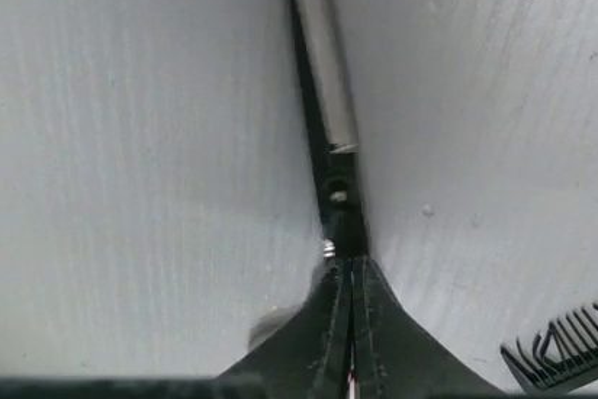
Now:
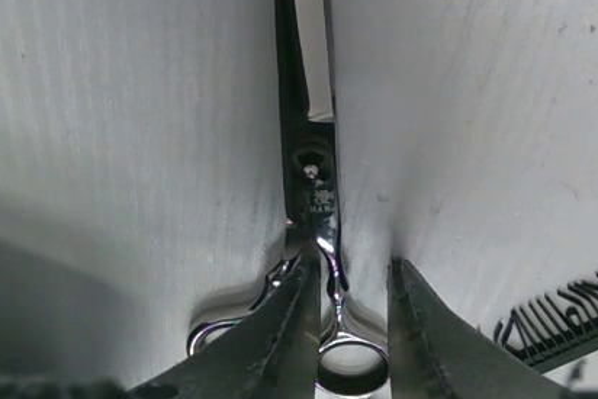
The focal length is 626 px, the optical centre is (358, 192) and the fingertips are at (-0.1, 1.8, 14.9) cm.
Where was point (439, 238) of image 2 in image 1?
[479, 251]
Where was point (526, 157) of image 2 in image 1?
[561, 175]
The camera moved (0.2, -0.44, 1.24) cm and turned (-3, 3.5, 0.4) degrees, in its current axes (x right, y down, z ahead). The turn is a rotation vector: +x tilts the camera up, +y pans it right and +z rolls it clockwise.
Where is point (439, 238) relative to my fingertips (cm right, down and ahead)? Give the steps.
Same point in image 1: (479, 251)
Lens distortion: small
Without the rotation = (479, 251) rotated by (3, -3.5, -0.4) degrees = (440, 217)
Parallax in y = 217 - 238 = -21 px
Pixels from centre = 217 - 192 = 25 px
Depth = (focal length * move down - pixels from centre * move ahead) / parallax = (626 * (-0.44) - 25 * 1.24) / (-21) = (-275.44 - 31) / (-21) = -306.44 / (-21) = 14.6 cm
Right of the camera = (x - centre x) * depth / focal length = (439 - 358) * 14.6 / 626 = 1.9 cm
Down from the camera = (y - centre y) * depth / focal length = (238 - 192) * 14.6 / 626 = 1.1 cm
Offset = (right, down, depth) - fingertips = (1.9, 1.1, 14.6) - (-0.1, 1.8, 14.9) = (2.0, -0.7, -0.3) cm
Would closing now pinch that exact spot? maybe
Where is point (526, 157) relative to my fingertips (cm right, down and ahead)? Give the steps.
Same point in image 1: (561, 175)
Lens distortion: small
Without the rotation = (561, 175) rotated by (3, -3.5, -0.4) degrees = (520, 141)
Parallax in y = 141 - 157 = -16 px
Pixels from centre = 141 - 192 = -51 px
Depth = (focal length * move down - pixels from centre * move ahead) / parallax = (626 * (-0.44) - (-51) * 1.24) / (-16) = (-275.44 - (-63.24)) / (-16) = -212.2 / (-16) = 13.3 cm
Right of the camera = (x - centre x) * depth / focal length = (526 - 358) * 13.3 / 626 = 3.6 cm
Down from the camera = (y - centre y) * depth / focal length = (157 - 192) * 13.3 / 626 = -0.7 cm
Offset = (right, down, depth) - fingertips = (3.6, -0.7, 13.3) - (-0.1, 1.8, 14.9) = (3.7, -2.5, -1.6) cm
Would closing now pinch that exact spot? no
